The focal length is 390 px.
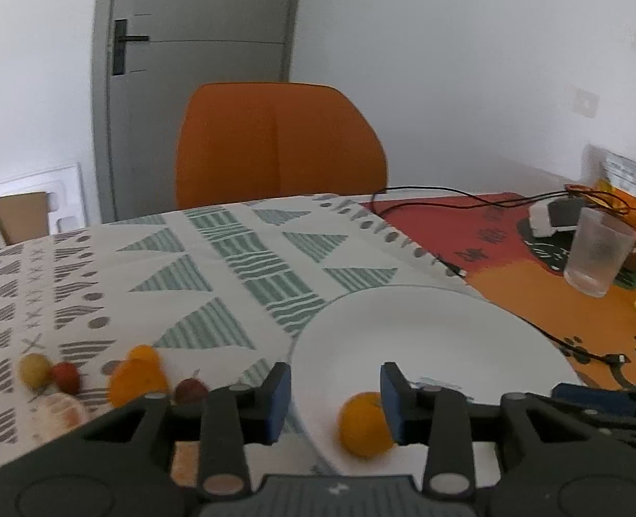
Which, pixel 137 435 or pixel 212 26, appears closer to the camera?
pixel 137 435

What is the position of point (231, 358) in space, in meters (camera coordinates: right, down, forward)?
(-0.064, 0.072, 0.271)

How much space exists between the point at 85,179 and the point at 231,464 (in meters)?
1.701

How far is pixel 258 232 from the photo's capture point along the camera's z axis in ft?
1.464

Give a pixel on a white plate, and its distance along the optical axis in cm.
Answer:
(445, 339), 29.4 cm

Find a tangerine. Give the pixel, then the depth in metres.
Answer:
[137, 377], 0.208 metres

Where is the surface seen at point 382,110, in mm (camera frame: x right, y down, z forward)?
(209, -491, 1197)

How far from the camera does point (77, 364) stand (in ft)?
0.802

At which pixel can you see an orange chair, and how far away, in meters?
[279,142], 0.811 meters

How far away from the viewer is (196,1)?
1.296m

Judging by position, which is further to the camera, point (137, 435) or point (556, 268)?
point (556, 268)

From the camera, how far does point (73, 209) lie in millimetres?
1404

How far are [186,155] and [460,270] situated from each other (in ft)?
1.646

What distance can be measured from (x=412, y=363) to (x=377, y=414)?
90 mm

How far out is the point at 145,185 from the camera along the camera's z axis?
5.118 ft

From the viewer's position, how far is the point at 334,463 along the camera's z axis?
167 mm

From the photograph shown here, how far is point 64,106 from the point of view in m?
1.223

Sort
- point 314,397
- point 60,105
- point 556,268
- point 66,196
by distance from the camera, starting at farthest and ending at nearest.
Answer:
point 66,196 → point 60,105 → point 556,268 → point 314,397

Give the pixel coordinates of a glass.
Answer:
(598, 258)

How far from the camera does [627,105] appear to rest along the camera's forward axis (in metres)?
0.539

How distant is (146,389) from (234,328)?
0.106 metres
